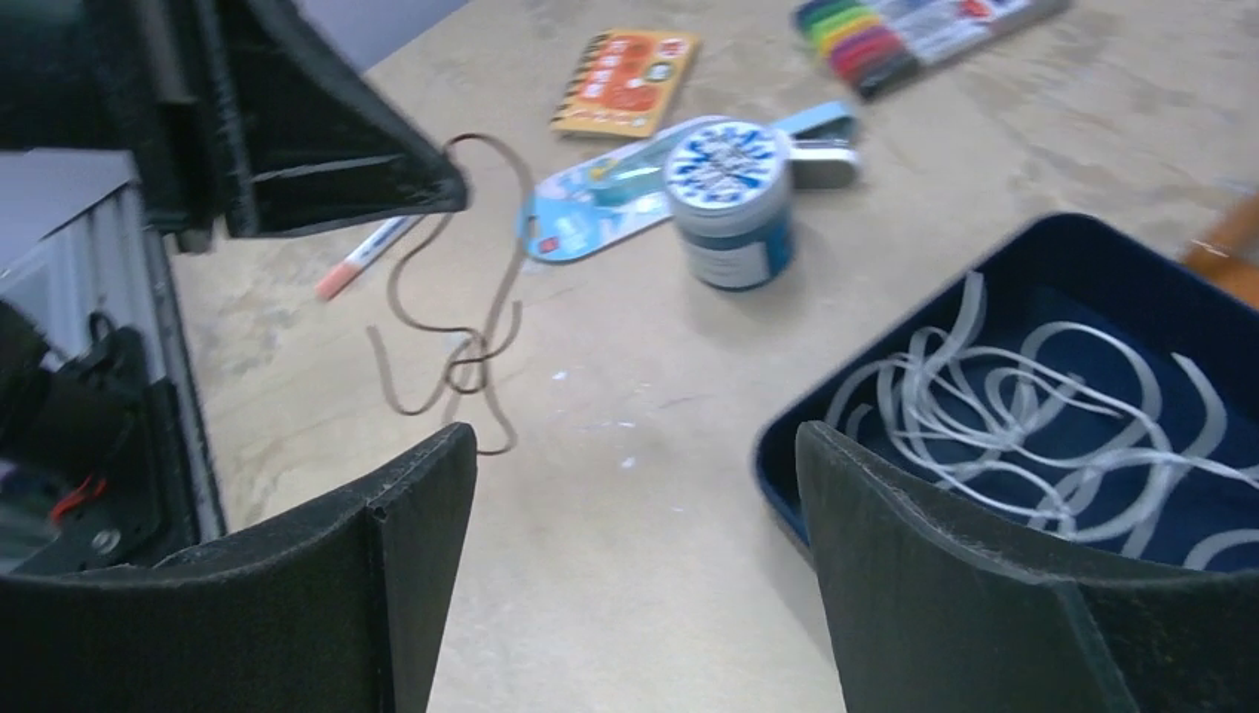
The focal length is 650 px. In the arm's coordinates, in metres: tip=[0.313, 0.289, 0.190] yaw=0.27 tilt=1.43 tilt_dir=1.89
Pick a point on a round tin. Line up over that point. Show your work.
Round tin: at (728, 177)
Going straight down, the gripper lands at: (746, 587)
Offset right in the image ≈ 0.017 m (measured parallel to the ground, though from here the point appears left of the landing spot)
Offset up in the image ≈ 0.180 m
Image right, in the arm's axes = (cos(yaw), sin(yaw)) = (cos(0.27), sin(0.27)) = (0.964, 0.267)
Image up, in the arm's axes = (-sin(yaw), cos(yaw)) = (-0.267, 0.964)
Move = offset right * image right + offset up * image up = 0.017 * (0.964, 0.267) + 0.180 * (-0.267, 0.964) = (-0.032, 0.178) m
Goal = tip + move = (0.313, 0.289) + (-0.032, 0.178) = (0.281, 0.467) m
Length of the move = sqrt((-0.032)^2 + 0.178^2) = 0.181 m
Lined up before moving (within 0.02 m)? 0.181 >= 0.02, so no
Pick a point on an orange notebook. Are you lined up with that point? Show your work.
Orange notebook: at (636, 60)
Going straight down, the gripper lands at: (746, 587)
Offset right in the image ≈ -0.047 m
Offset up in the image ≈ 0.372 m
Image right, in the arm's axes = (cos(yaw), sin(yaw)) = (cos(0.27), sin(0.27)) = (0.964, 0.267)
Image up, in the arm's axes = (-sin(yaw), cos(yaw)) = (-0.267, 0.964)
Move = offset right * image right + offset up * image up = -0.047 * (0.964, 0.267) + 0.372 * (-0.267, 0.964) = (-0.145, 0.346) m
Goal = tip + move = (0.313, 0.289) + (-0.145, 0.346) = (0.168, 0.635) m
Length of the move = sqrt((-0.145)^2 + 0.346^2) = 0.375 m
Lined up (within 0.02 m)? 0.375 >= 0.02, so no
